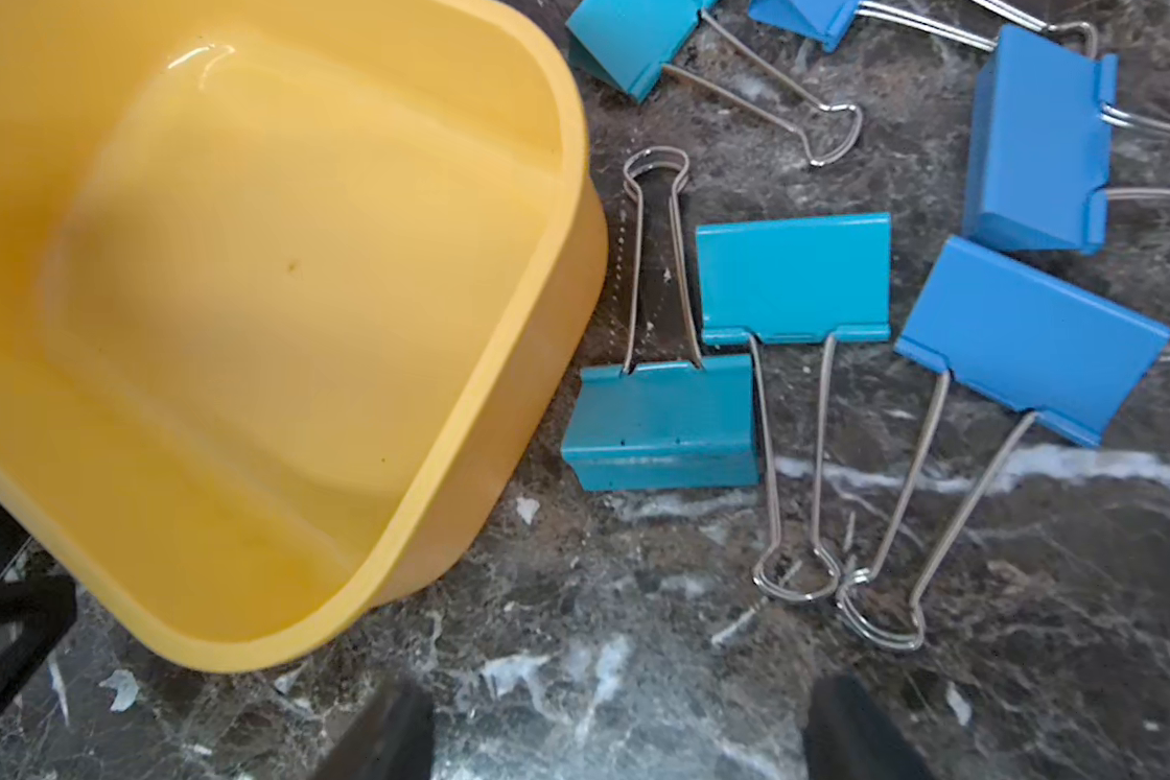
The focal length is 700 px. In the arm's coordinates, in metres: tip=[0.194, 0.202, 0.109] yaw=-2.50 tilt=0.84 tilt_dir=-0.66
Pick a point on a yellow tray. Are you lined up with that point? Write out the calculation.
Yellow tray: at (221, 244)
Going straight down, the gripper lands at: (718, 656)
Gap right in the image ≈ -0.182 m
Gap up in the image ≈ 0.129 m
Image right, in the arm's axes = (cos(yaw), sin(yaw)) = (cos(-2.50), sin(-2.50)) = (-0.801, -0.598)
Image up, in the arm's axes = (-sin(yaw), cos(yaw)) = (0.598, -0.801)
Move = gap right × image right + gap up × image up = -0.182 × (-0.801, -0.598) + 0.129 × (0.598, -0.801) = (0.223, 0.006) m
Target = tip + move = (0.194, 0.202) + (0.223, 0.006) = (0.417, 0.208) m
Distance to move = √(0.223² + 0.006²) = 0.223 m
Lined up (within 0.02 m)? 0.223 ≥ 0.02, so no
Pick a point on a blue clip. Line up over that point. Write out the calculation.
Blue clip: at (793, 279)
Going straight down, the gripper lands at: (718, 656)
Gap right in the image ≈ 0.027 m
Gap up in the image ≈ 0.091 m
Image right, in the arm's axes = (cos(yaw), sin(yaw)) = (cos(-2.50), sin(-2.50)) = (-0.801, -0.598)
Image up, in the arm's axes = (-sin(yaw), cos(yaw)) = (0.598, -0.801)
Move = gap right × image right + gap up × image up = 0.027 × (-0.801, -0.598) + 0.091 × (0.598, -0.801) = (0.033, -0.089) m
Target = tip + move = (0.194, 0.202) + (0.033, -0.089) = (0.227, 0.113) m
Distance to move = √(0.033² + (-0.089)²) = 0.095 m
Lined up already (within 0.02 m)? 0.095 ≥ 0.02, so no
